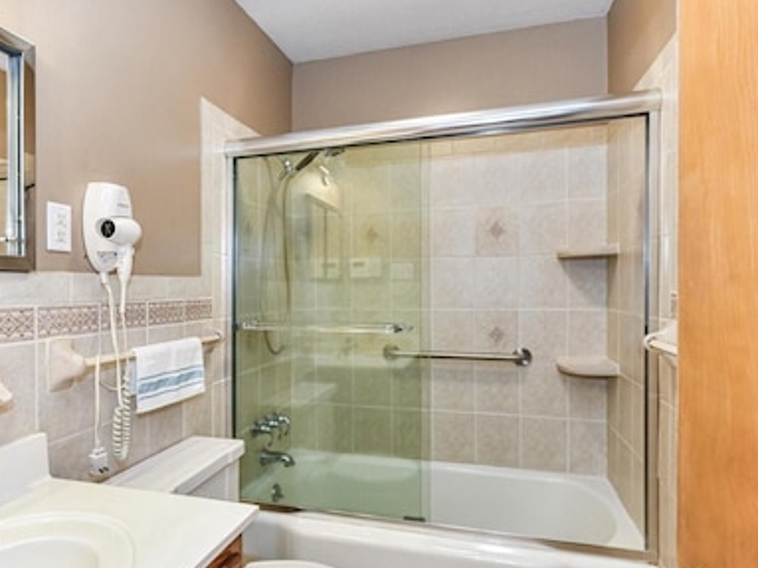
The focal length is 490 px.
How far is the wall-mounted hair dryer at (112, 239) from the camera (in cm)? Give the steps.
Opposite edges: (122, 186), (122, 283)
Physical span ≈ 25.6 cm
Span in the image = 283 - 186 = 97 px
Distance from the camera = focal length × physical span / span in the image = 490 × 25.6 / 97 = 129.3 cm
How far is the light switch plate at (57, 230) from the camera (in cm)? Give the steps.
Opposite edges: (58, 202), (58, 252)
Physical span ≈ 12.4 cm
Span in the image = 252 - 202 = 50 px
Distance from the camera = focal length × physical span / span in the image = 490 × 12.4 / 50 = 121.5 cm
